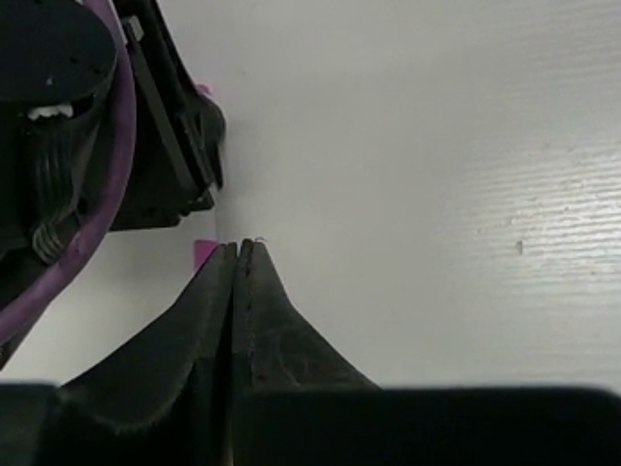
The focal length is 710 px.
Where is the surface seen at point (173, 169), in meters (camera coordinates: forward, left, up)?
(0.284, 0.056, 0.026)

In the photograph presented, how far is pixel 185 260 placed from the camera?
0.367 m

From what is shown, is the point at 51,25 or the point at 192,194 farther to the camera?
the point at 192,194

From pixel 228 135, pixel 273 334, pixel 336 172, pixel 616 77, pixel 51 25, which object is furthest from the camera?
pixel 228 135

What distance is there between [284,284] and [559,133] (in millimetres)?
142

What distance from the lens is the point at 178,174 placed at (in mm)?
286

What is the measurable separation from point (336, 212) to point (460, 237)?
0.060 metres

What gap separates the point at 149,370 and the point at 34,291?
132 mm

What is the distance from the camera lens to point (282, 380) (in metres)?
0.080

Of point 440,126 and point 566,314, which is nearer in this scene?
point 566,314

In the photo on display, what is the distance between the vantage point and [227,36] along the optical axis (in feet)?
1.312

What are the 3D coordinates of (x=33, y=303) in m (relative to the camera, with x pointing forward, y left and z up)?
(0.200, 0.079, -0.020)

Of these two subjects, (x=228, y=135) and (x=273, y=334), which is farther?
(x=228, y=135)

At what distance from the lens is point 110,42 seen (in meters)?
0.176

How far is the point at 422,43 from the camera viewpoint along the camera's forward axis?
1.159 ft

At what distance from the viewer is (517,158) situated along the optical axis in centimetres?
32.0

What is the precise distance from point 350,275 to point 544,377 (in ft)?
0.303

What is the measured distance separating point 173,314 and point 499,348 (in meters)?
0.223

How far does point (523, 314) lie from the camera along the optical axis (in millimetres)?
302

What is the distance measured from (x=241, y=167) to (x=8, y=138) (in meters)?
0.215

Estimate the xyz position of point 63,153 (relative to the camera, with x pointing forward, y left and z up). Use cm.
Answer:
(17.0, 6.1, 2.0)

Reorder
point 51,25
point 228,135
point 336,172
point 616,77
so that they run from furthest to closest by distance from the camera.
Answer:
point 228,135
point 336,172
point 616,77
point 51,25

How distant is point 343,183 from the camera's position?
0.347 m
